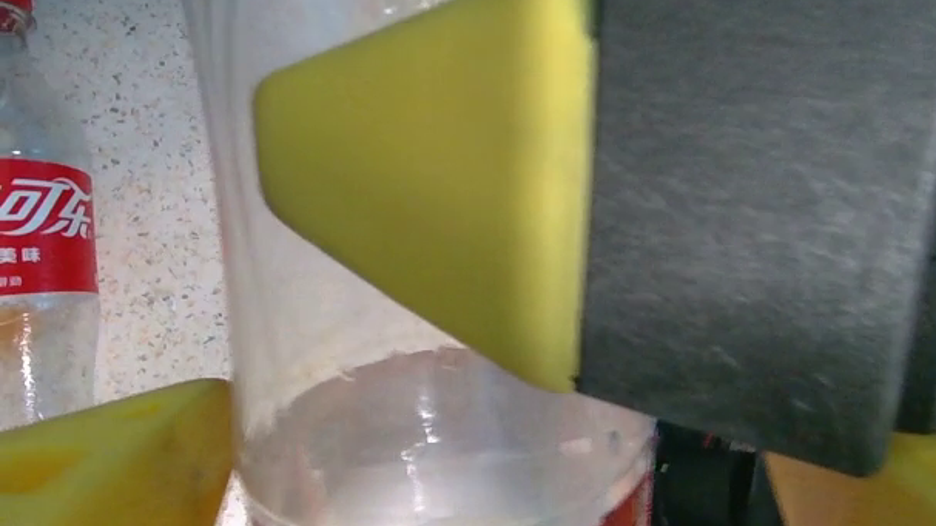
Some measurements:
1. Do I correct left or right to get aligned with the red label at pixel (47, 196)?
left
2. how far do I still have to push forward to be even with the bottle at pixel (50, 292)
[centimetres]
9.0
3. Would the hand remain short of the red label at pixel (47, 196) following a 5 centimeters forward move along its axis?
yes
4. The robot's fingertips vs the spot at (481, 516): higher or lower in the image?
higher
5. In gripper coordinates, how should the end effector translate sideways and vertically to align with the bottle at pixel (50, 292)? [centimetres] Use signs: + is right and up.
[-14.9, -4.5]
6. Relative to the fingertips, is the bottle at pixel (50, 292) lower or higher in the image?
higher
